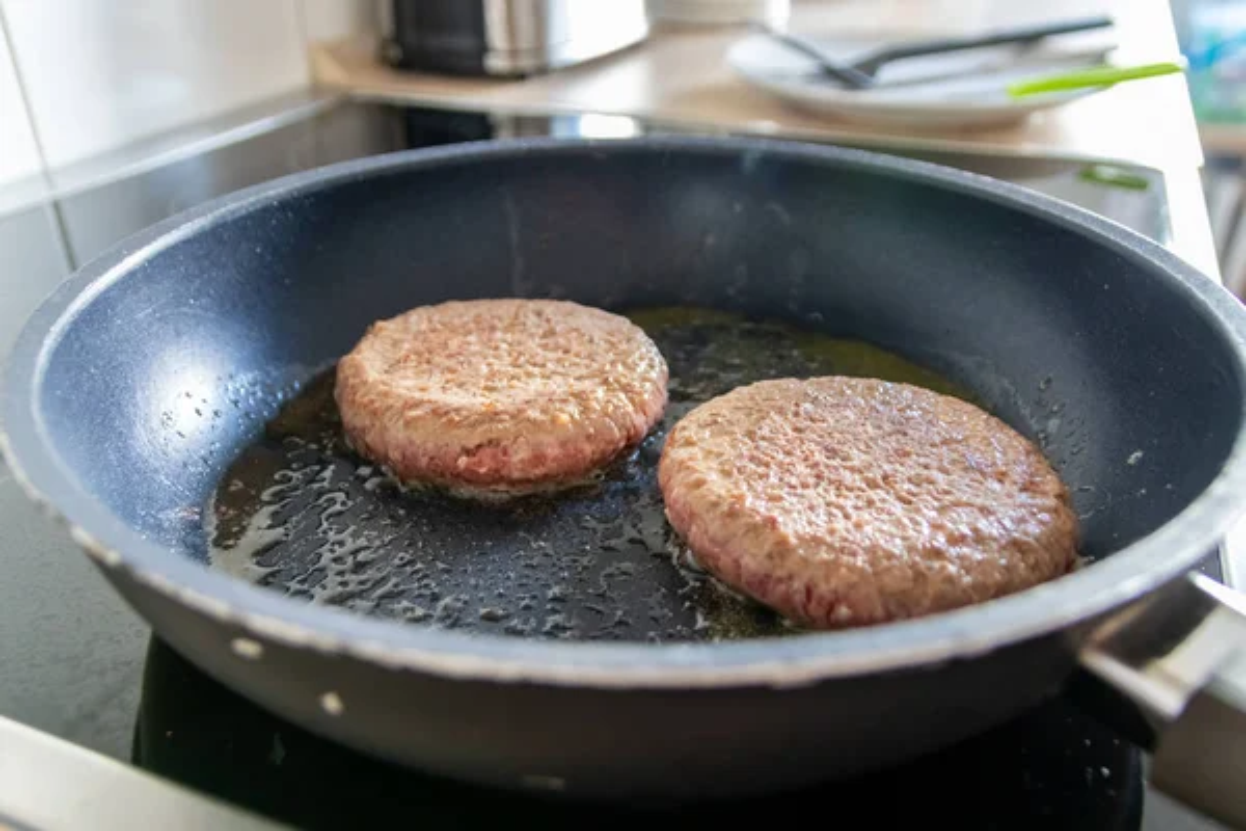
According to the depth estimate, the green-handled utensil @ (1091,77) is 94.9cm from the camera.
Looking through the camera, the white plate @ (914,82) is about 105.3cm away.
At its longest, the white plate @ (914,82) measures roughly 23.7cm.
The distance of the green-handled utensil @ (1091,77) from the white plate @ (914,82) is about 13.5cm.
